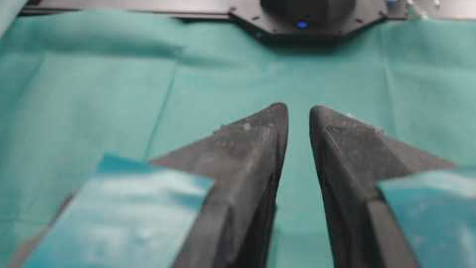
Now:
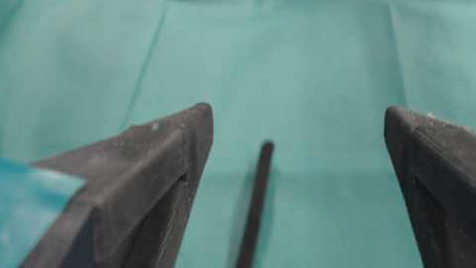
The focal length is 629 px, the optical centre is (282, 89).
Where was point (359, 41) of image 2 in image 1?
[358, 105]
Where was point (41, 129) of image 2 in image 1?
[58, 190]
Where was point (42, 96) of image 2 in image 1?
[59, 158]
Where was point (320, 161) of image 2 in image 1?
[320, 222]
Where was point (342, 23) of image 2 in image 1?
[341, 87]
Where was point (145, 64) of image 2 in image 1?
[155, 127]
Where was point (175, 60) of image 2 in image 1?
[183, 124]
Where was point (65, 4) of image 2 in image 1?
[80, 69]
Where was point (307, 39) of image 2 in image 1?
[308, 103]
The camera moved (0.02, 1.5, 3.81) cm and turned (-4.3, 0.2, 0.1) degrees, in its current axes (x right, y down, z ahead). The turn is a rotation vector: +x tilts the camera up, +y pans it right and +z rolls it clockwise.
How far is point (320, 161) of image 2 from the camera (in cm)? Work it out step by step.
Same point in image 1: (320, 222)
Lens distortion: small
Corrected for the turn = (320, 222) rotated by (4.3, -0.2, -0.1) degrees = (318, 173)
Parallax in y = 173 − 161 = 12 px
Pixels from centre = 173 − 89 = 84 px
Depth = (focal length × move down − pixels from centre × move ahead) / parallax = (629 × 1.5 − 84 × 3.81) / 12 = (943.5 − 320.04) / 12 = 623.46 / 12 = 52.0 cm
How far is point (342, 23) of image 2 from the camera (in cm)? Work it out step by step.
Same point in image 1: (341, 87)
Lens distortion: small
Corrected for the turn = (341, 87) rotated by (4.3, -0.2, -0.1) degrees = (339, 40)
Parallax in y = 40 − 23 = 17 px
Pixels from centre = 40 − 89 = -49 px
Depth = (focal length × move down − pixels from centre × move ahead) / parallax = (629 × 1.5 − (-49) × 3.81) / 17 = (943.5 − (-186.69)) / 17 = 1130.19 / 17 = 66.5 cm
